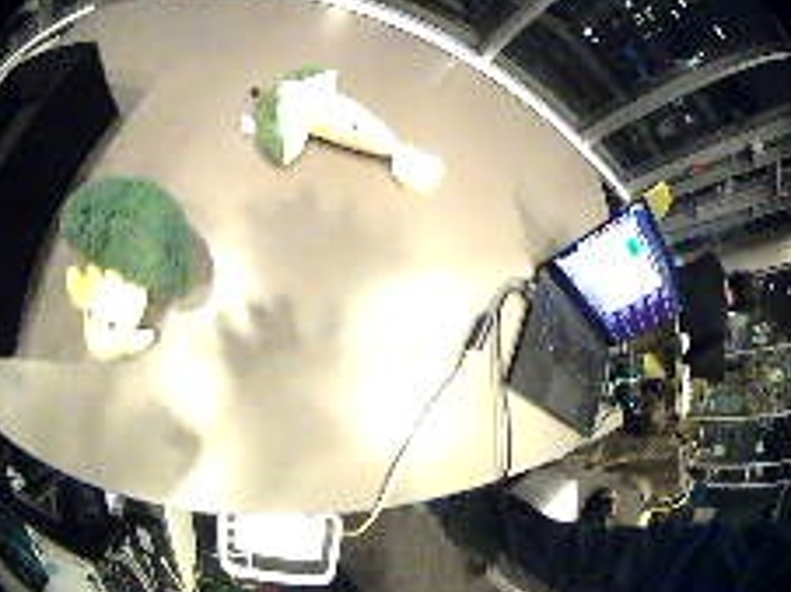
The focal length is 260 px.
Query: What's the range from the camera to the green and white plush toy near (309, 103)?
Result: 263 mm
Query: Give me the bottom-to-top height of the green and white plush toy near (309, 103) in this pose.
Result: 59 mm
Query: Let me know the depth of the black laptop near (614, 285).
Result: 443 mm
